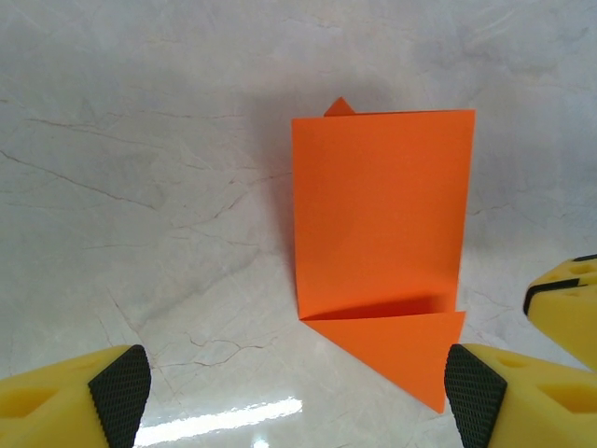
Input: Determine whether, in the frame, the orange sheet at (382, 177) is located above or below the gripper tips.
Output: In the frame, the orange sheet at (382, 177) is above the gripper tips.
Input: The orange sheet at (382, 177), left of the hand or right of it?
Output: Pretty sure it's right.
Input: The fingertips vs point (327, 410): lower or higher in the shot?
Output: In the shot, the fingertips appear higher than point (327, 410).
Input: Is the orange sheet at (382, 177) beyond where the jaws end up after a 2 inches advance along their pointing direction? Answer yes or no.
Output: Yes.
